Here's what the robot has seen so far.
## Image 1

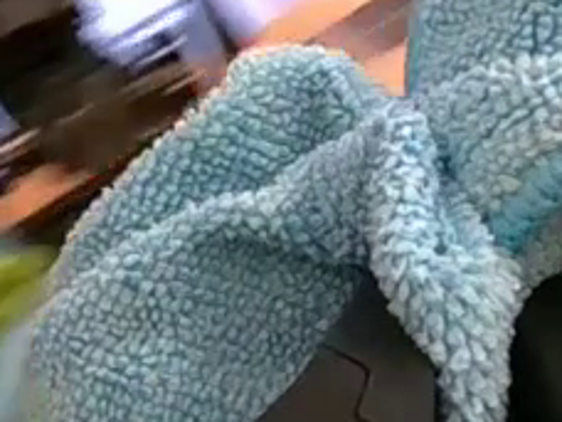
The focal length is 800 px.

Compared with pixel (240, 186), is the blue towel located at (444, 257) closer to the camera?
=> Yes
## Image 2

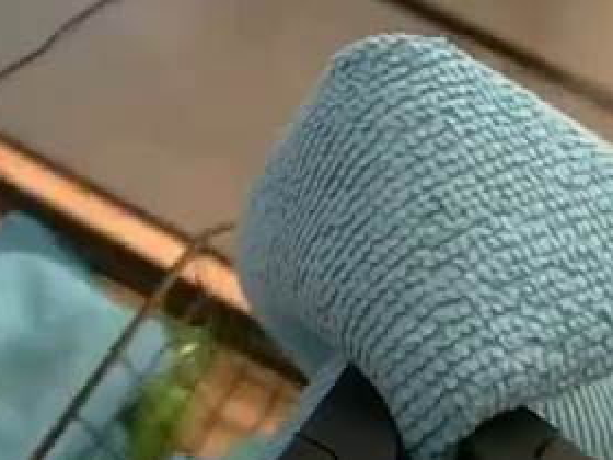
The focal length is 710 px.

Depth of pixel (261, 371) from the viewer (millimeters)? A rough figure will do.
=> 428
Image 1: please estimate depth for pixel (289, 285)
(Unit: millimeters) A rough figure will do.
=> 101
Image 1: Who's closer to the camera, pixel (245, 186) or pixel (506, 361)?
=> pixel (506, 361)
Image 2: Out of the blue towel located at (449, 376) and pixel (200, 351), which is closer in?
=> blue towel located at (449, 376)
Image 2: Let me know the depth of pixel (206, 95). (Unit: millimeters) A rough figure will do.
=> 1636
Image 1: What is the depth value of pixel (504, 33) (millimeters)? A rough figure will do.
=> 93
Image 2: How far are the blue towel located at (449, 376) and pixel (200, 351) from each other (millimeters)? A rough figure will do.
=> 343
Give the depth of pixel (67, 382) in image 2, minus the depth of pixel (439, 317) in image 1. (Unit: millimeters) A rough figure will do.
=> 263
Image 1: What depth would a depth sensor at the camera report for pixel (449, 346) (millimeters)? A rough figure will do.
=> 74
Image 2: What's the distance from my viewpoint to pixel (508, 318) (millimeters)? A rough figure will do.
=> 84
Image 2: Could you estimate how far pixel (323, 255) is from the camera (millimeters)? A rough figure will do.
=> 100
